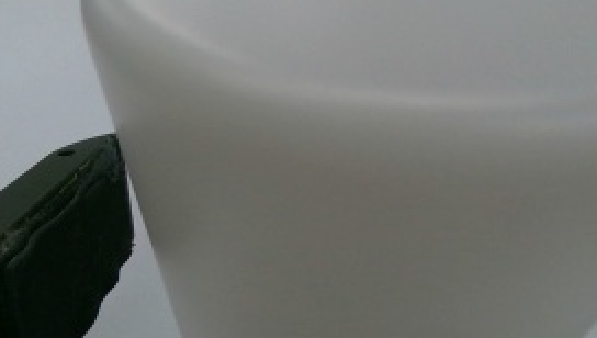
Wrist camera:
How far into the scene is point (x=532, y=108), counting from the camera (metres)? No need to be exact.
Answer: 0.04
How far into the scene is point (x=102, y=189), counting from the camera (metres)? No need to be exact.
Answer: 0.08
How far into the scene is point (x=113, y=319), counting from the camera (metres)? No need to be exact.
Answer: 0.16
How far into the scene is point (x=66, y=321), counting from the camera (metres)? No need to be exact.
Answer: 0.07
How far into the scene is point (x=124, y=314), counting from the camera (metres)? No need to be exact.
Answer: 0.16
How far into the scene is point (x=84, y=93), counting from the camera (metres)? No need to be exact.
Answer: 0.24
